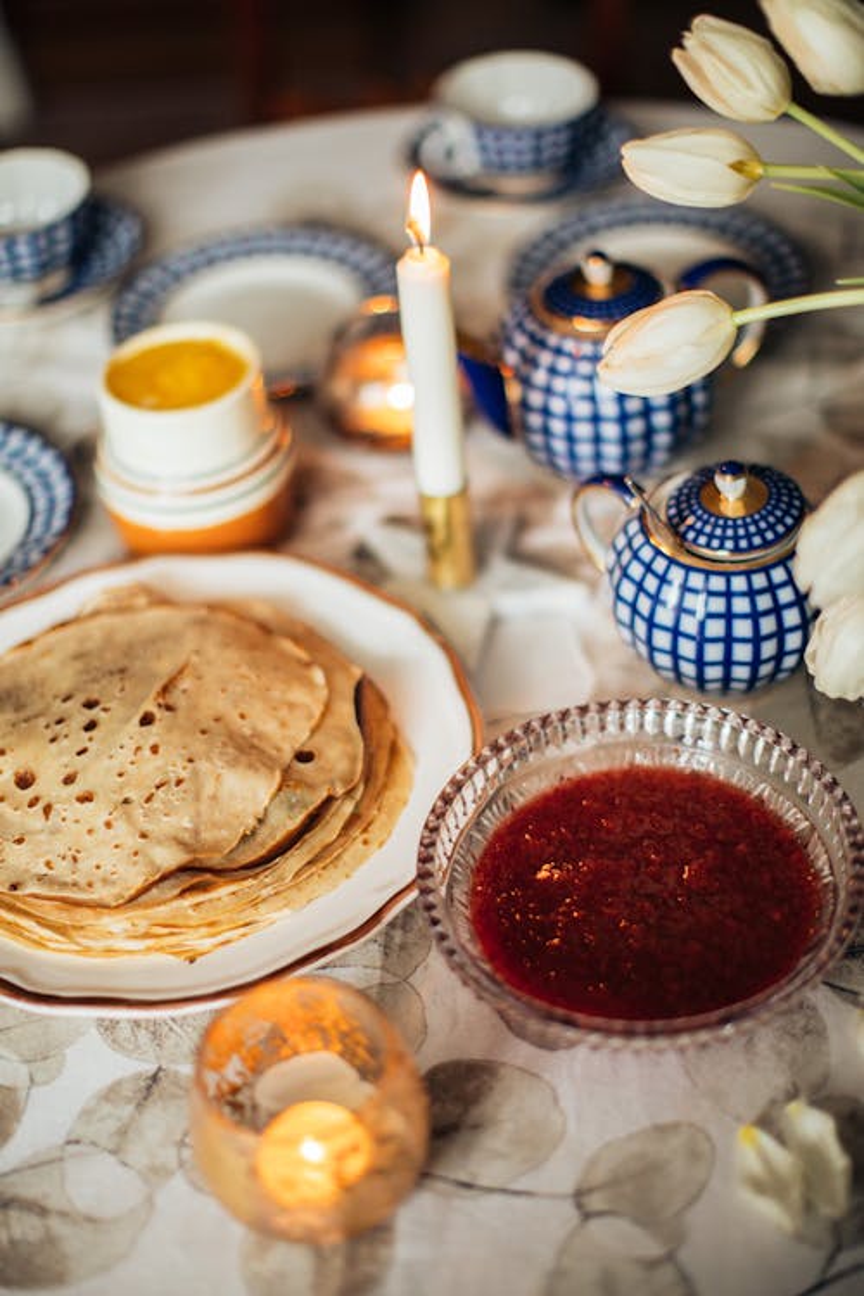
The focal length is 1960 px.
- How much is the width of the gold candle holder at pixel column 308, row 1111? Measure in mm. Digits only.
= 90
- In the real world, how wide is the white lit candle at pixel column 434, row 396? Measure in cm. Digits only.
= 2.1
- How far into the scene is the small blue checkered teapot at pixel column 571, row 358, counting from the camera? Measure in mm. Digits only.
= 988
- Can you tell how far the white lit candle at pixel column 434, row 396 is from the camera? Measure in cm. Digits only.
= 95.3
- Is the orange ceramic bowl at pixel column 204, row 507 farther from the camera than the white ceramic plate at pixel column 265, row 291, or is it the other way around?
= white ceramic plate
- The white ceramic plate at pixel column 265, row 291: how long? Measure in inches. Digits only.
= 6.8
